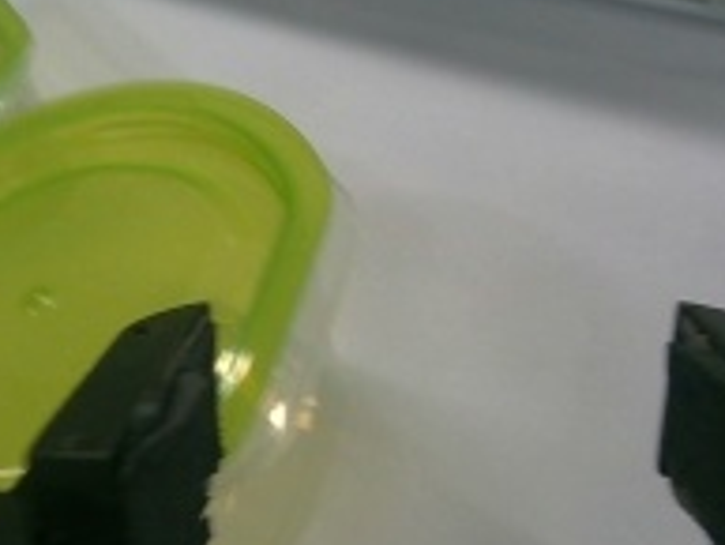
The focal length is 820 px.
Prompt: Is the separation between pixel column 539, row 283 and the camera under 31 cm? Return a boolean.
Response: true

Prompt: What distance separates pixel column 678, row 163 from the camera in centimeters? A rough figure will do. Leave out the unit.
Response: 20

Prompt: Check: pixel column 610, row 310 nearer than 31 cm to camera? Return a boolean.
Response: true

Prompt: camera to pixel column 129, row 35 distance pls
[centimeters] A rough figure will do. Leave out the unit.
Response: 31

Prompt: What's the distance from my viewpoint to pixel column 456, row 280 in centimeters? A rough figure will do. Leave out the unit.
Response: 20

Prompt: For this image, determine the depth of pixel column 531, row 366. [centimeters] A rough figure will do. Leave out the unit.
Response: 18

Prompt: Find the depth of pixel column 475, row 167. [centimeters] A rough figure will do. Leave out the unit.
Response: 22

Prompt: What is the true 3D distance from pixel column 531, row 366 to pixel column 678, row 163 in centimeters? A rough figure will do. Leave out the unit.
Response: 7

